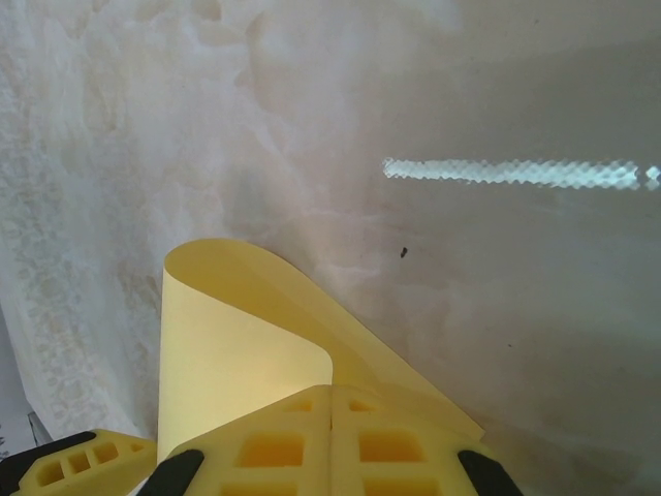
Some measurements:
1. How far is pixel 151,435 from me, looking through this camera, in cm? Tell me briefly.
In camera coordinates, pixel 151,435 has a depth of 22.9 centimeters.
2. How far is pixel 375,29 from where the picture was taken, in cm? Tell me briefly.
Pixel 375,29 has a depth from the camera of 7.9 centimeters.
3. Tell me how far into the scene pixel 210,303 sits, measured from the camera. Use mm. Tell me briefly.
The estimated depth of pixel 210,303 from the camera is 103 millimeters.
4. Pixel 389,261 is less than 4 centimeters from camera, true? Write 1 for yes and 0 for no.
0
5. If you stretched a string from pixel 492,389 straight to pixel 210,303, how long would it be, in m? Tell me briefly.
distance from pixel 492,389 to pixel 210,303 is roughly 0.068 meters
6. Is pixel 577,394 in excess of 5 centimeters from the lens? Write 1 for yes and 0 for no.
1
